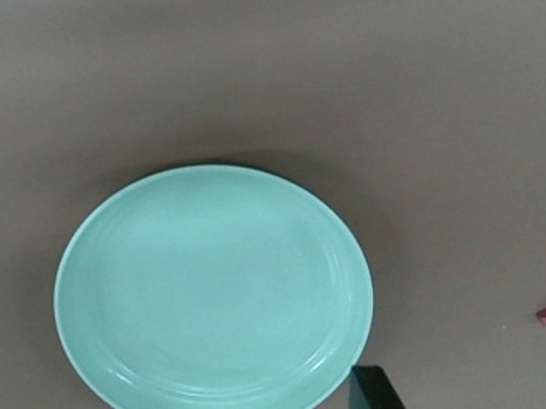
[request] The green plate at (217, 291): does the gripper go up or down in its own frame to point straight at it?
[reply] down
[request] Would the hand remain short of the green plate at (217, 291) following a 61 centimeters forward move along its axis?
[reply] no
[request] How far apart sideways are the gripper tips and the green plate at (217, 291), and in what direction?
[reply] right 0.8 inches
